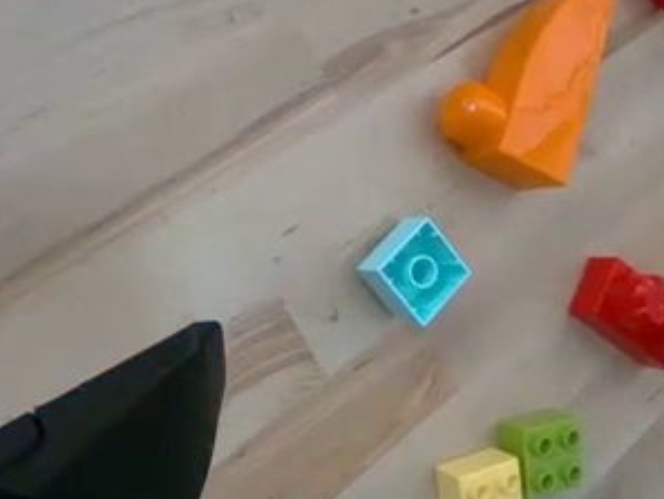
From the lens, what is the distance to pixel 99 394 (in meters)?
0.08

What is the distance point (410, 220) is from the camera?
29.7cm

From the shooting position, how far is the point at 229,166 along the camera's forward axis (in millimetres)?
281

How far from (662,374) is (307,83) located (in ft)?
0.80

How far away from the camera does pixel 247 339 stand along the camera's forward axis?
285 mm

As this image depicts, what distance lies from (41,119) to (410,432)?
0.630 ft

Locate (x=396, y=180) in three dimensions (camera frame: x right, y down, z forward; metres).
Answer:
(0.028, -0.030, 0.310)

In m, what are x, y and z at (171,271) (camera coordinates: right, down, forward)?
(-0.059, 0.008, 0.273)

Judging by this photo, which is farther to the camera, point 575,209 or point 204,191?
point 575,209

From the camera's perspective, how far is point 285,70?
28.9cm

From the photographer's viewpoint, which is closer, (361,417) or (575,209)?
(361,417)

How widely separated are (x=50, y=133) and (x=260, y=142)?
7.6 centimetres

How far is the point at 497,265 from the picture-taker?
1.090ft

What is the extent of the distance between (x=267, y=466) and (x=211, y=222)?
0.10 metres

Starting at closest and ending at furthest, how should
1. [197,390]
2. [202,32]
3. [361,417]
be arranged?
[197,390], [202,32], [361,417]

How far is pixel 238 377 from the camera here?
0.931 feet

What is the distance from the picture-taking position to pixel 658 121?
373mm

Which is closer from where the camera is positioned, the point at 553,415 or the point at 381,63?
the point at 381,63

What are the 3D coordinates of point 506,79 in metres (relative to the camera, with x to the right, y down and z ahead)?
(0.076, -0.074, 0.309)

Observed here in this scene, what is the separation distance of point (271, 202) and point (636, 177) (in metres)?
0.20

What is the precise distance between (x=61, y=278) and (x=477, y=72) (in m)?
0.20

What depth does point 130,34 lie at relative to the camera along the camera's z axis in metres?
0.27

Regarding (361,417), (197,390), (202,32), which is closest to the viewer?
(197,390)
